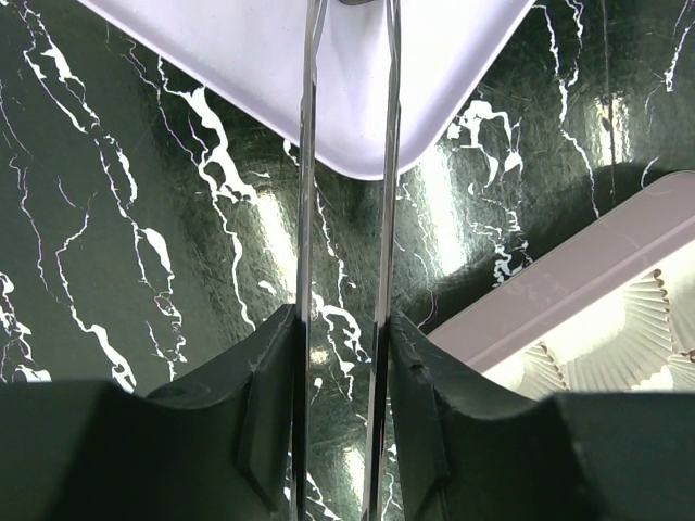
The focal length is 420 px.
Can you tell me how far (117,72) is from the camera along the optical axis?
0.206 m

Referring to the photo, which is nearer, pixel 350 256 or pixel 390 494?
pixel 350 256

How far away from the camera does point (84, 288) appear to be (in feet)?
0.801

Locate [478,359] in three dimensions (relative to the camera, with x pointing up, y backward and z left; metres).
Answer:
(-0.044, -0.197, -0.060)

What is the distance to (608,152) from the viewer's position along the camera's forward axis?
0.692 ft

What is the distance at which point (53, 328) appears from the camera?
9.98 inches

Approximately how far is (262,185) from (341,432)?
163mm

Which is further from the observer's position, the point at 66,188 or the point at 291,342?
the point at 66,188

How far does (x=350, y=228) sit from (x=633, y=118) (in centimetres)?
15.0

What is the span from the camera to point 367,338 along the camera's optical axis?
9.79 inches

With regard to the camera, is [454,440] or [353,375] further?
[353,375]

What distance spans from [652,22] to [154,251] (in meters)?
0.272

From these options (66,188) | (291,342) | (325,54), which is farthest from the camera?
(66,188)

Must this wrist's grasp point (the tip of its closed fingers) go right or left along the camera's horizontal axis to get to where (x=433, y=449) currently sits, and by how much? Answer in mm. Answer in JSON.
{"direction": "right", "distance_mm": 17}

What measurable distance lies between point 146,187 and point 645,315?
10.30 inches

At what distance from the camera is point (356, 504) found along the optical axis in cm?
29.0

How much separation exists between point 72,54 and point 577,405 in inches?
10.07

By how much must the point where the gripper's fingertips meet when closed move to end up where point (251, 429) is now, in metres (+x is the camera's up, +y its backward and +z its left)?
(-0.011, 0.072, 0.016)

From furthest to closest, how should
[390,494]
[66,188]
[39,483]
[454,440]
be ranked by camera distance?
[390,494] > [66,188] > [454,440] > [39,483]

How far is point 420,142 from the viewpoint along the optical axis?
0.203 metres

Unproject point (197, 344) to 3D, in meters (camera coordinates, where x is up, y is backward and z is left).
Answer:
(-0.048, -0.254, 0.091)

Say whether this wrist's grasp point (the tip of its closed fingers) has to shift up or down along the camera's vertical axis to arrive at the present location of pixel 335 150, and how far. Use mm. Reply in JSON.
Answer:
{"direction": "up", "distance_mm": 75}

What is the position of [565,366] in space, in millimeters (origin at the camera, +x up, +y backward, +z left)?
(-53, -219, -113)

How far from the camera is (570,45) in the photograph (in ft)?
0.643

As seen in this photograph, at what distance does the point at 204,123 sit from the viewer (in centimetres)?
21.3

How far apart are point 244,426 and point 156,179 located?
7.36 inches

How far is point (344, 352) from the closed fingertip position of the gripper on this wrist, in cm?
10.8
